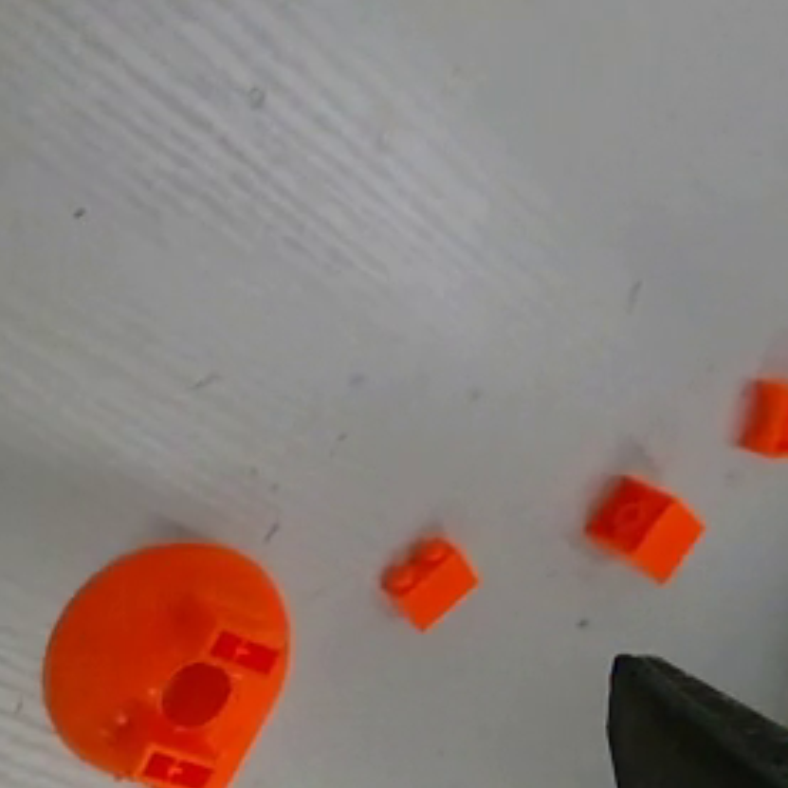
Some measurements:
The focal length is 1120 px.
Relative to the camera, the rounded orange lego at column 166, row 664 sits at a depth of 19.0 cm.
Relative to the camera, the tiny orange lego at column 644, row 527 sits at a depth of 23.2 cm.
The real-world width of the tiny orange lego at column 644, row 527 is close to 2.1 cm.
